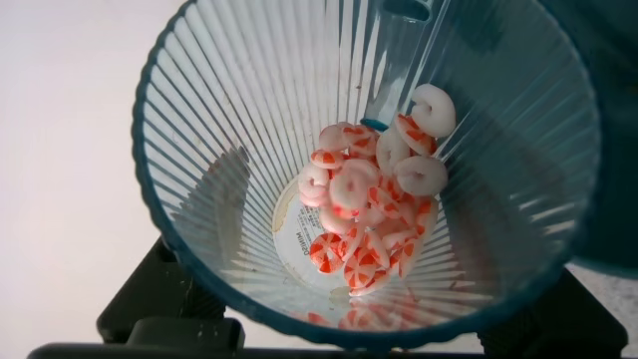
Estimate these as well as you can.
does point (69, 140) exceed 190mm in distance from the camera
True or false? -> True
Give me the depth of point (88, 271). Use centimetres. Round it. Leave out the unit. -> 28
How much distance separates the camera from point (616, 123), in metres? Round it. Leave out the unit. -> 0.16
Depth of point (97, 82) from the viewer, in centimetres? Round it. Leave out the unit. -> 25
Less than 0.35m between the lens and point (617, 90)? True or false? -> True
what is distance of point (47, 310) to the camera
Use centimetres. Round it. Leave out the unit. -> 29
